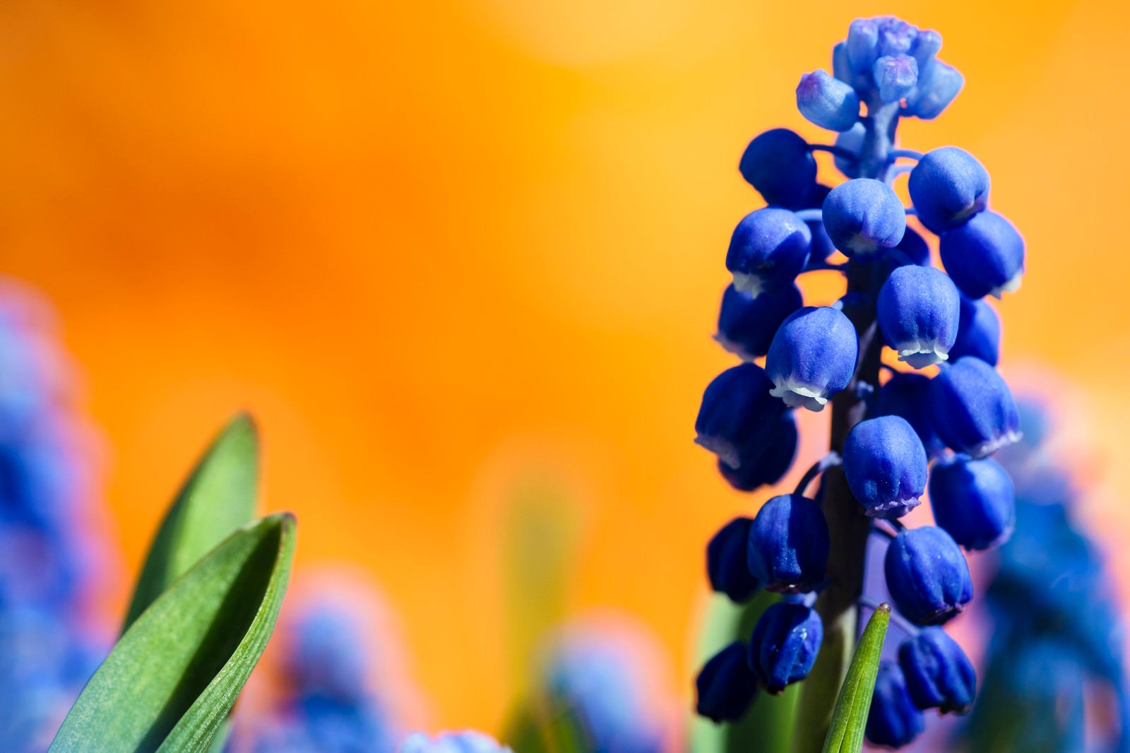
Input: Give the depth of the green leaf near (188, 651) relative to the camera.
Output: 7.7 cm.
Input: Edge to edge, how wide is the green leaf near (188, 651)?
Output: 0.6 cm.
Input: What distance is the pointed green leaf near (203, 511) from the camera at?
Output: 8.8 cm.
